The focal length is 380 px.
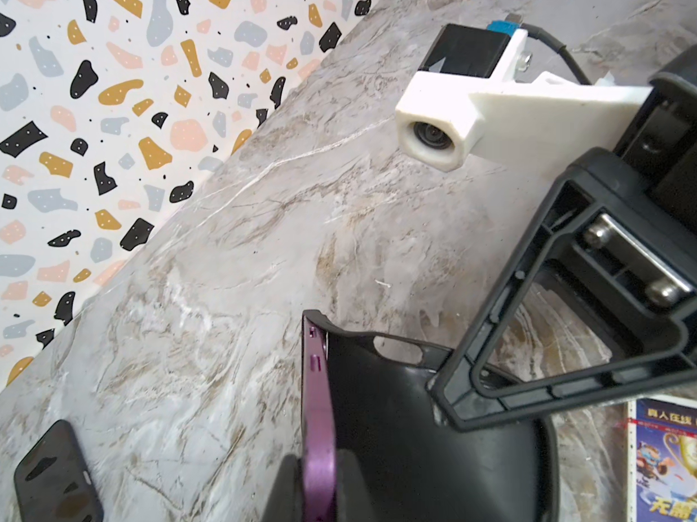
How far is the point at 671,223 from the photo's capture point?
110mm

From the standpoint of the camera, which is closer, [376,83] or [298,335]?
[298,335]

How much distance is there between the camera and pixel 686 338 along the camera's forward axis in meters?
0.105

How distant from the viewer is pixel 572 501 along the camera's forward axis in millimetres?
238

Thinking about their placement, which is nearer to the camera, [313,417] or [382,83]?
[313,417]

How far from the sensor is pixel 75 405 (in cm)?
43.3

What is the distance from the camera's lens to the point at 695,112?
0.326ft

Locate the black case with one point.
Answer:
(424,463)

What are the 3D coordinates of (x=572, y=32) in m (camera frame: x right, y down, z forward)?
(0.262, -0.254, 0.480)

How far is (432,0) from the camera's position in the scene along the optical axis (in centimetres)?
66.5

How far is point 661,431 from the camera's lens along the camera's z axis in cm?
22.7

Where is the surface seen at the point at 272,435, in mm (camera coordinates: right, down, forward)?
(-68, 142, 325)

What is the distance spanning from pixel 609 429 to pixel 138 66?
0.654 m

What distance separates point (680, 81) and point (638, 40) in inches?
17.32

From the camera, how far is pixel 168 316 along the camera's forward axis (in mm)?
460

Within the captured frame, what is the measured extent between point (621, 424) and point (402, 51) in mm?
543

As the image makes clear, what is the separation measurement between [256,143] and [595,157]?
1.873ft

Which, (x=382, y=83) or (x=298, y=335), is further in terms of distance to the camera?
(x=382, y=83)
